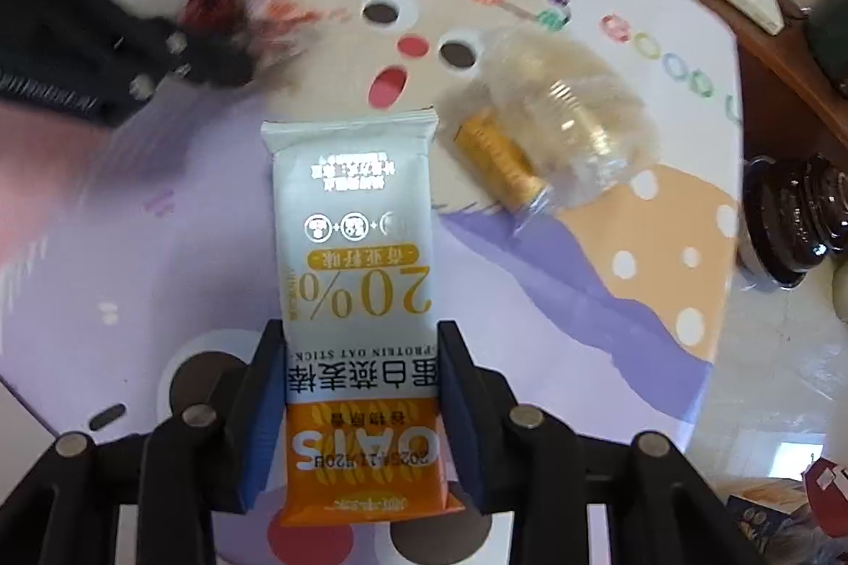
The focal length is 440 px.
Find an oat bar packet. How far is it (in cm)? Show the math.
Position in the image: (360, 299)
Edge pixels: (283, 324), (431, 314)
Apparent span = sqrt((431 - 283)**2 + (324 - 314)**2) = 148 px
Physical span ~ 3.8 cm
Depth = focal length * physical span / apparent span = 440 * 3.8 / 148 = 11.3 cm
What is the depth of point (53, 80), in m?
0.09
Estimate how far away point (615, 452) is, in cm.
6.8
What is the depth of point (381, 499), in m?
0.10
